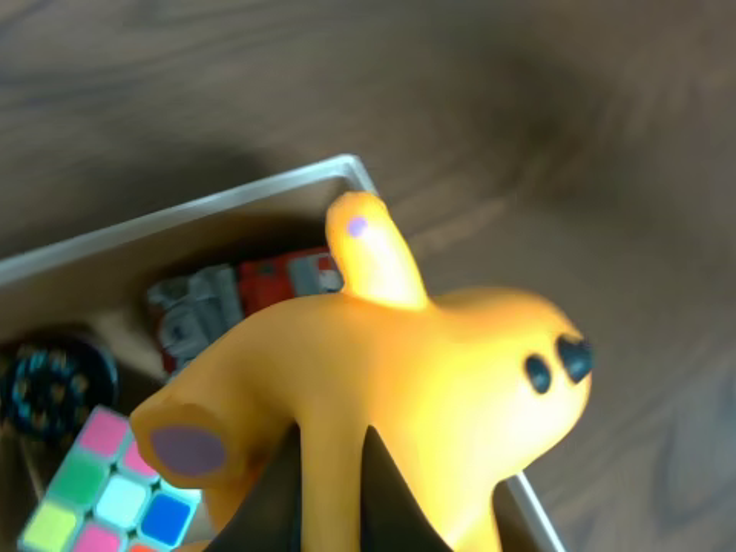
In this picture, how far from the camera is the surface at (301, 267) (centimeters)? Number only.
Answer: 22.2
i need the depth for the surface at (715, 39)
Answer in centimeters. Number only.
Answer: 50.8
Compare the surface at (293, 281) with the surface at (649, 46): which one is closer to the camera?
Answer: surface at (293, 281)
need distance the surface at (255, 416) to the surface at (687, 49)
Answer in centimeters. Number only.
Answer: 56.3
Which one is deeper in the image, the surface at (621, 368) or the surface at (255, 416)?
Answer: surface at (621, 368)
